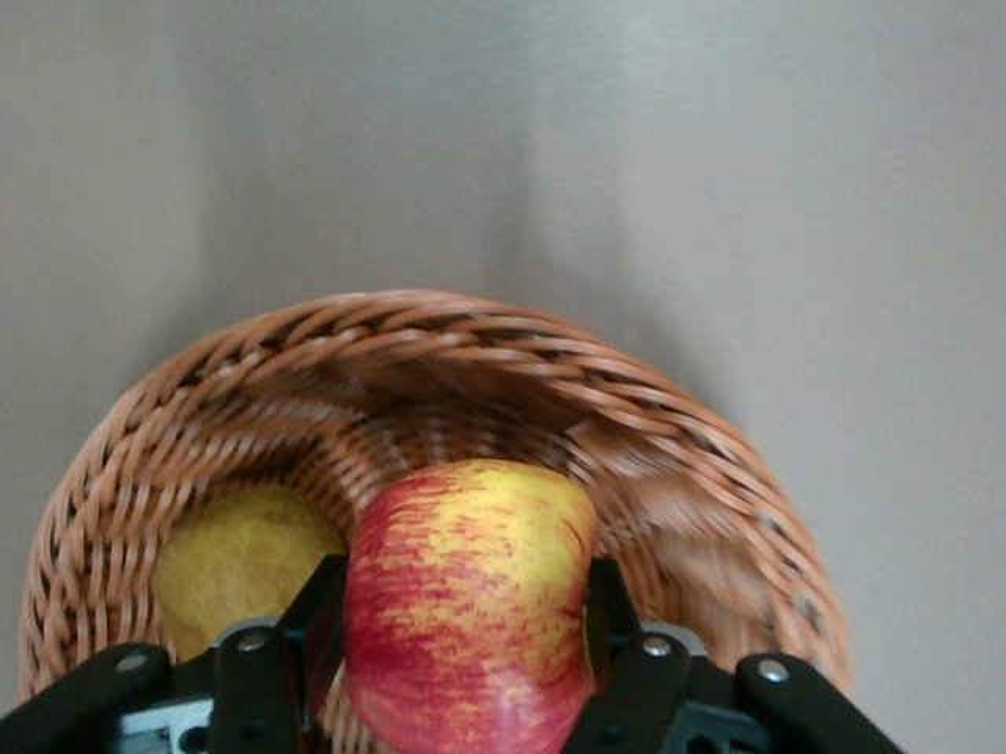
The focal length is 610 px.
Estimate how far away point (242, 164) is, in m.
0.211
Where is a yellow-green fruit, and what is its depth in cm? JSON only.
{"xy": [242, 553], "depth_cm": 16.8}
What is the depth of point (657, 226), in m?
0.206
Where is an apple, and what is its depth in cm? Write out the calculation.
Location: (473, 550)
Opposite edges: (345, 606), (582, 606)
Apparent size = 582 − 345 = 237 px
Actual size ≈ 5.4 cm
Depth = focal length × actual size ÷ apparent size = 610 × 5.4 ÷ 237 = 13.9 cm
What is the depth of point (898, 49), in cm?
19.2
